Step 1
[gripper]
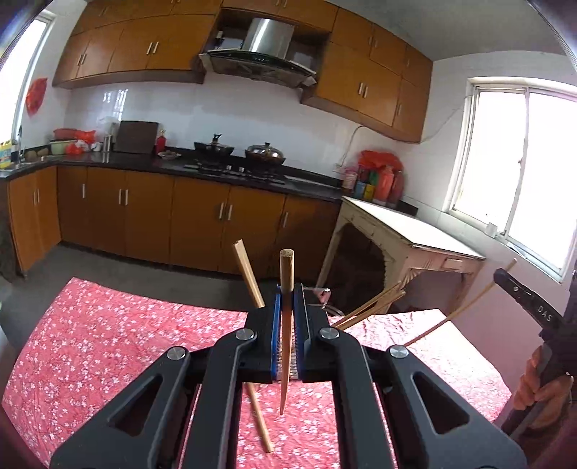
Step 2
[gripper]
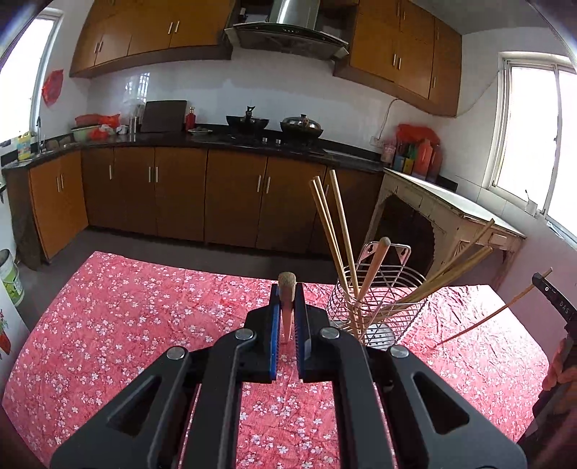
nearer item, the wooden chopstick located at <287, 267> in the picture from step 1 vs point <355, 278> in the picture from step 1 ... the wooden chopstick located at <287, 267> in the picture from step 1
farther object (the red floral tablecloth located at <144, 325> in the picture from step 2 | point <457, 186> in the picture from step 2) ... point <457, 186> in the picture from step 2
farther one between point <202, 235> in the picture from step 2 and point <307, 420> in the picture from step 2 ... point <202, 235> in the picture from step 2
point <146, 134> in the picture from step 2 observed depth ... 137 cm
